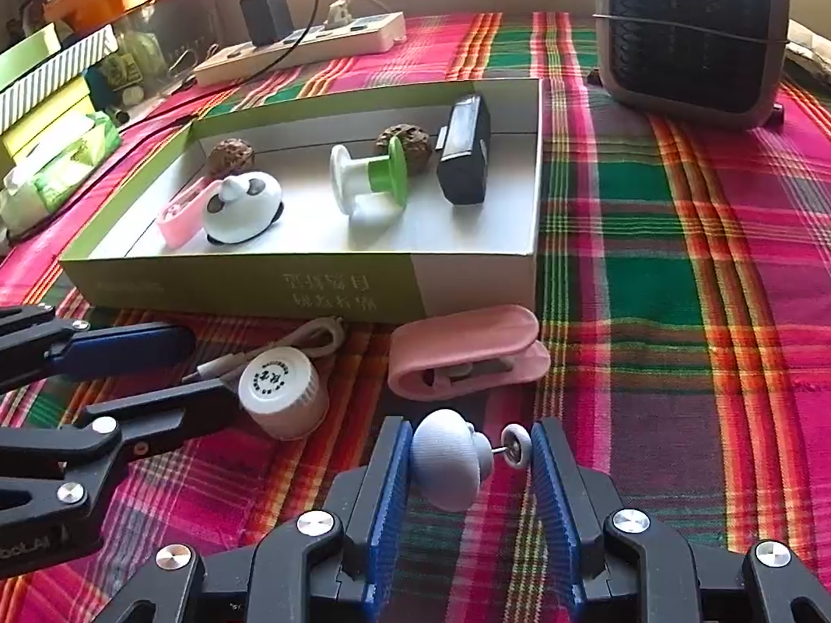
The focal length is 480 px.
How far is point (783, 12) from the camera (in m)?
0.181
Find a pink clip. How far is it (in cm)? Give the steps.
Location: (480, 348)
Endpoints: (389, 368), (537, 338)
Size in pixels = sqrt((537 - 389)^2 + (368 - 338)^2) = 151 px
Real size ≈ 4.5 cm
Depth = focal length * real size / size in pixels = 480 * 4.5 / 151 = 14.3 cm
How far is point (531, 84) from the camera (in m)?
0.236
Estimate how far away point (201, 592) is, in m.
0.062
